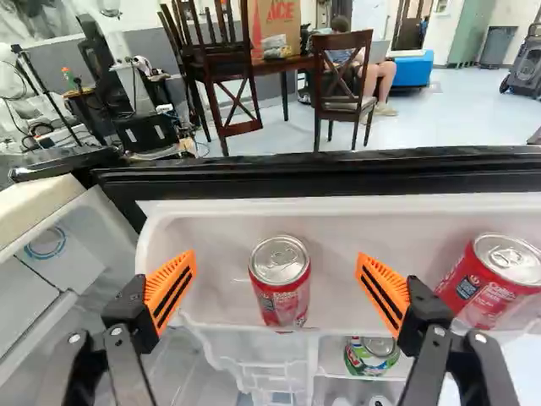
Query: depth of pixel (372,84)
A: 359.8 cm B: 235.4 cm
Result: B
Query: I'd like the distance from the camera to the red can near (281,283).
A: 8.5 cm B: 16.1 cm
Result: B
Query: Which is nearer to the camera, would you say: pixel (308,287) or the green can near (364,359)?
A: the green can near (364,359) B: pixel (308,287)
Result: B
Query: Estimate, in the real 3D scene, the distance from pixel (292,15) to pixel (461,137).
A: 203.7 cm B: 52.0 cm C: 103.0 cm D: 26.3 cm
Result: A
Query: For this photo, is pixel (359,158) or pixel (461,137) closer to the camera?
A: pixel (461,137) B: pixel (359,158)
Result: B
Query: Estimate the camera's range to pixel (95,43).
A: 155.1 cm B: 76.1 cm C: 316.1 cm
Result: A
